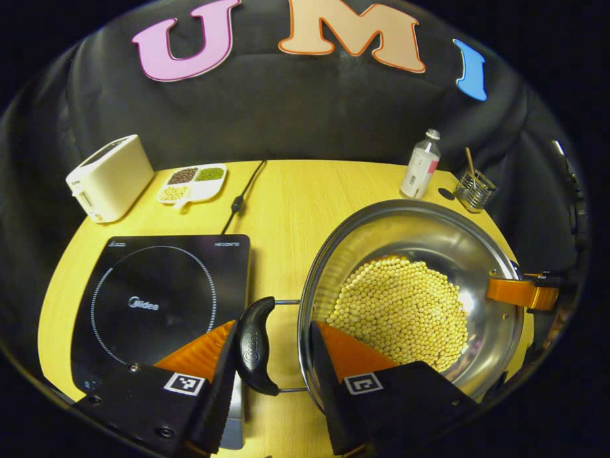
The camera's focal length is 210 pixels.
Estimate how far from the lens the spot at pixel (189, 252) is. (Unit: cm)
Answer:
25.1cm
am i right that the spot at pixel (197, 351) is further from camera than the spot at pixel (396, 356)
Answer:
No
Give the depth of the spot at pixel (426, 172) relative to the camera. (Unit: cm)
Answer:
36.5cm
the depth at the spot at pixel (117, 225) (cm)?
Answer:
33.3cm
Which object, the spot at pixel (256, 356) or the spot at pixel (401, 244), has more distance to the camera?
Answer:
The spot at pixel (401, 244)
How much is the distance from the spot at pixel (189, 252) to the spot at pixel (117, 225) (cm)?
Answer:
28.0cm
